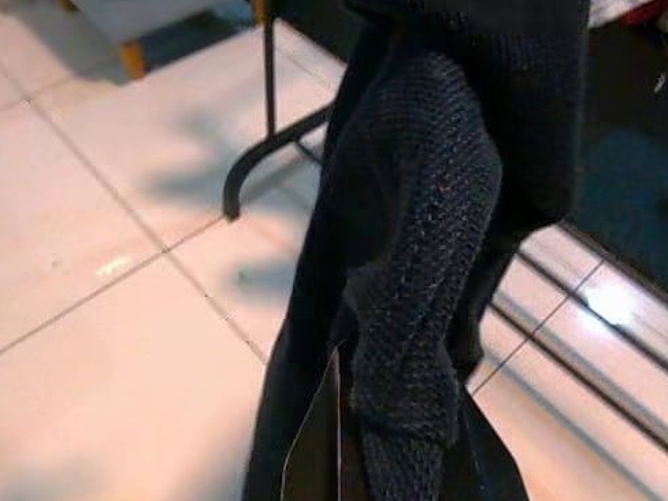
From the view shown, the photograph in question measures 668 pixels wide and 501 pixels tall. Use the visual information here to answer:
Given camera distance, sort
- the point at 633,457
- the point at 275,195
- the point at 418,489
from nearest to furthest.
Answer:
the point at 418,489 → the point at 633,457 → the point at 275,195

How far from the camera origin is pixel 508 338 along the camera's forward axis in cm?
85.5

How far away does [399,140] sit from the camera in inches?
2.98

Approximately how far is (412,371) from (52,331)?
0.911 m

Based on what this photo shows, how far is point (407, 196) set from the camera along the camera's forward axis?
0.072 metres

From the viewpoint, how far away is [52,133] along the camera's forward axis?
3.693 feet

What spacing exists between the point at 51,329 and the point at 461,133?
917 mm

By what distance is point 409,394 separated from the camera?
6.4 cm

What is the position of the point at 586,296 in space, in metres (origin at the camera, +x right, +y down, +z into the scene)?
(0.414, 0.075, 0.904)

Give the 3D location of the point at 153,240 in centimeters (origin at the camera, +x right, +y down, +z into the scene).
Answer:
(-31.4, -1.8, 97.0)

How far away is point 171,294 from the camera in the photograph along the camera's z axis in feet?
2.961

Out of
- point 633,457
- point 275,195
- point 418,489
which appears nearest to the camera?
point 418,489

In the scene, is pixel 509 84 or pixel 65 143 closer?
pixel 509 84

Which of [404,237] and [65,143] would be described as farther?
[65,143]

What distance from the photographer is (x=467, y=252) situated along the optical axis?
0.220 feet

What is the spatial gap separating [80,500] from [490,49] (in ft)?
2.674

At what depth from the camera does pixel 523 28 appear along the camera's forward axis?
0.237ft

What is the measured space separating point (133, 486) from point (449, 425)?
0.780 m

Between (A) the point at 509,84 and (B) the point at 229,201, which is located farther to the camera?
(B) the point at 229,201

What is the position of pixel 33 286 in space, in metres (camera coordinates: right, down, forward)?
(-0.489, 0.059, 0.901)

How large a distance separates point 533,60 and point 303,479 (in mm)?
61

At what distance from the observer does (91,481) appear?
2.394 feet
